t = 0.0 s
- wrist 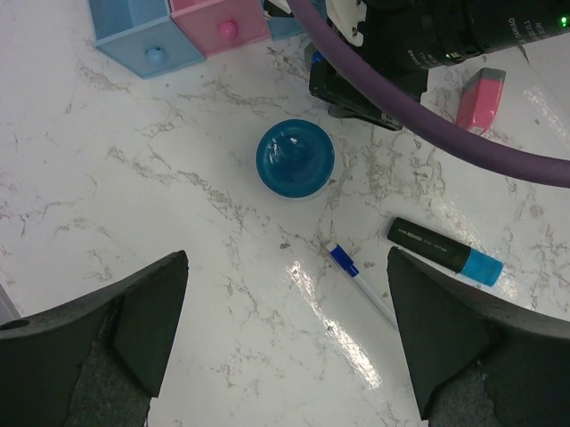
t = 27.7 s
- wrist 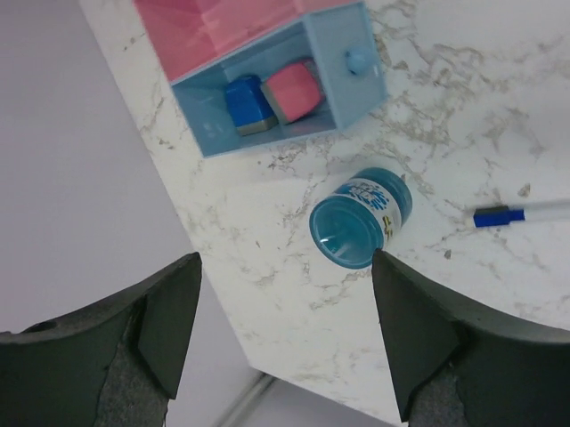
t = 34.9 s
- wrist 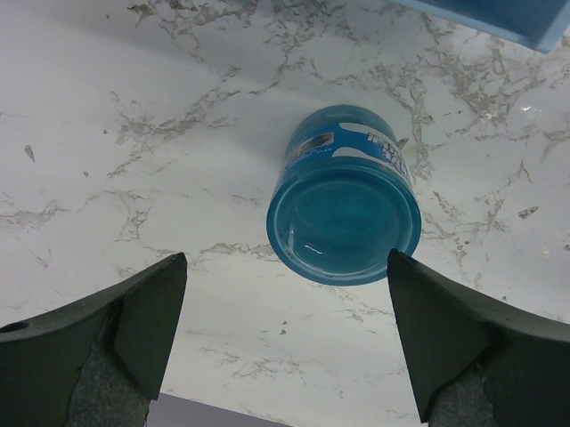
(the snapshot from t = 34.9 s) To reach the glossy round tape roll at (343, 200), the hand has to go right.
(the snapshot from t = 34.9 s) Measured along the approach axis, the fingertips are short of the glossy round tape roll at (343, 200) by 1 cm.
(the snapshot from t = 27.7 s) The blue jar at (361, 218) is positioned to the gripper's right.
